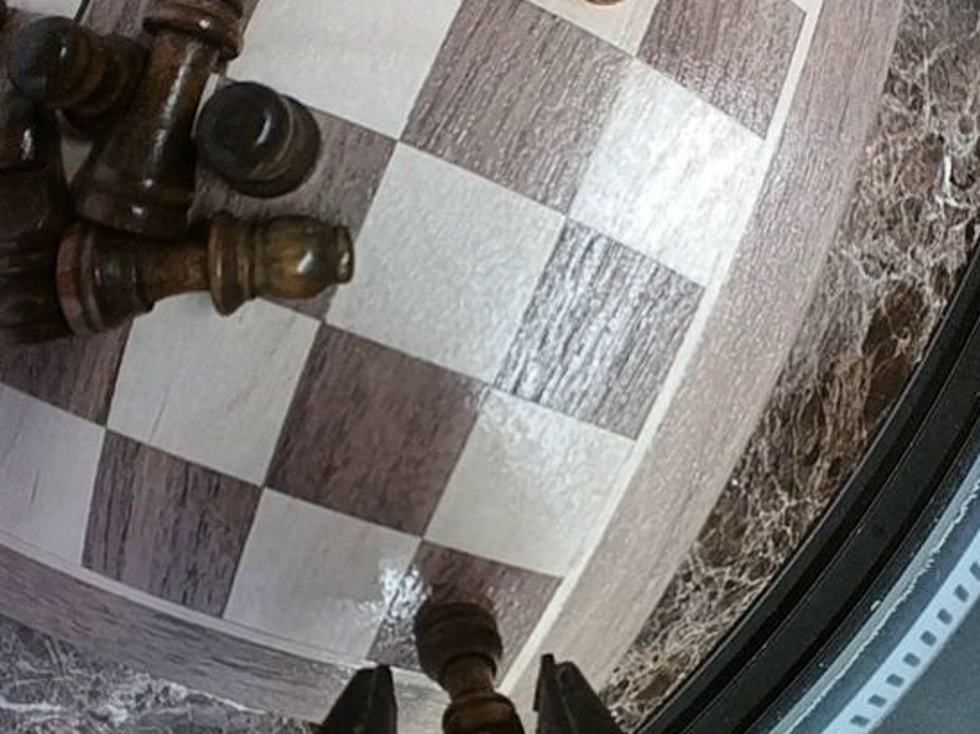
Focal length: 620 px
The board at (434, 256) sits 3 in from the gripper's fingertips.
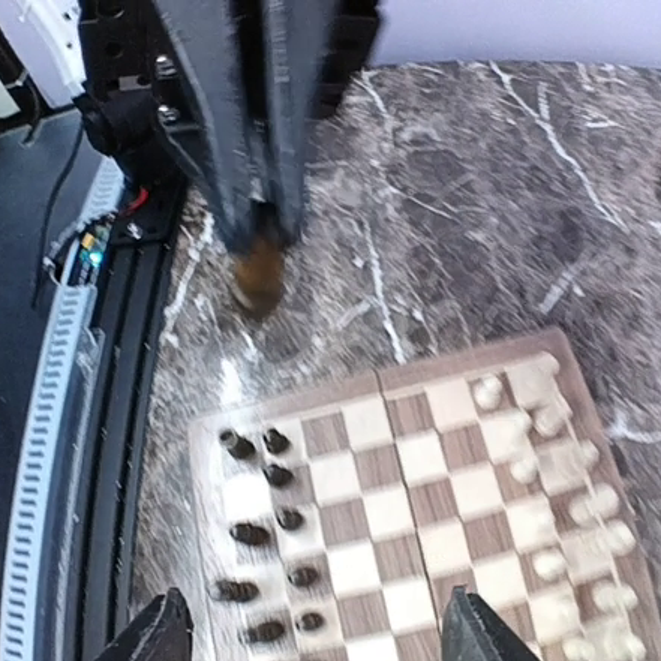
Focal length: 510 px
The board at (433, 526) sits 9 in from the gripper's fingertips.
